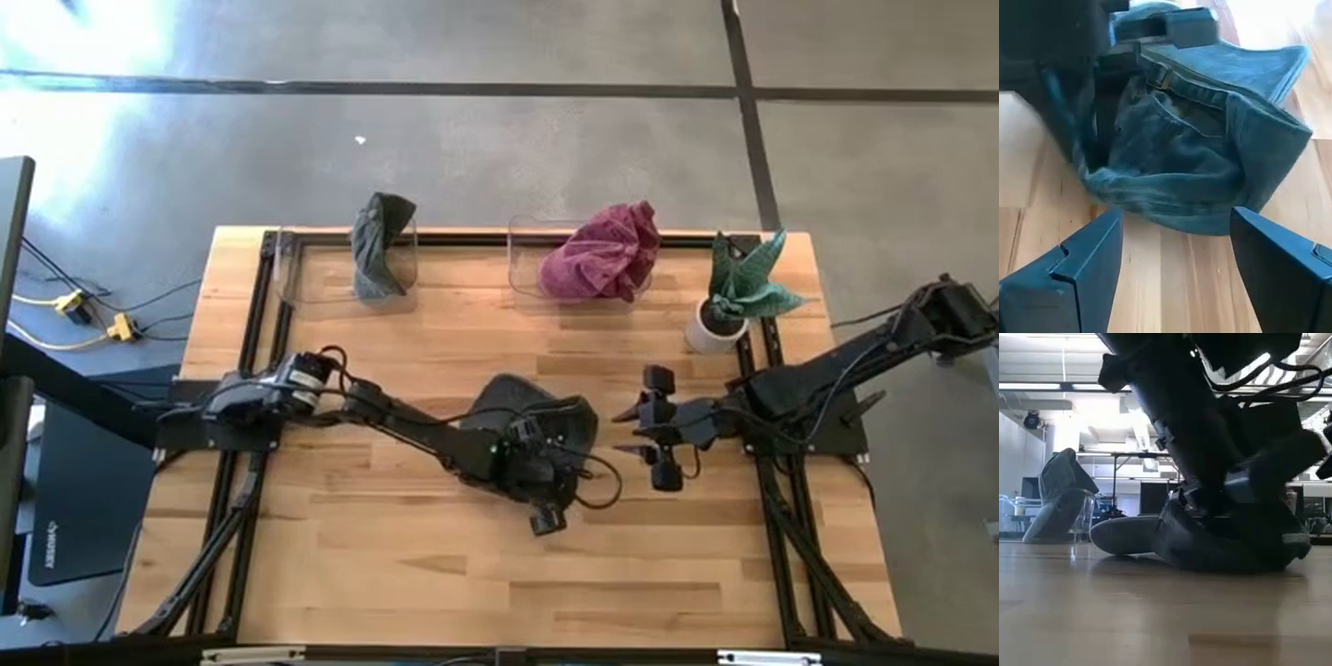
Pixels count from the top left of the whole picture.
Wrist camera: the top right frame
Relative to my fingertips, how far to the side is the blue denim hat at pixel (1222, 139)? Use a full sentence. The lateral move that lines the hand up with the blue denim hat at pixel (1222, 139) is 41 millimetres right.
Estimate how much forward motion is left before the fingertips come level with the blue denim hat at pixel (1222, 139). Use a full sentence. For the fingertips to be even with the blue denim hat at pixel (1222, 139), the arm must advance 131 millimetres.
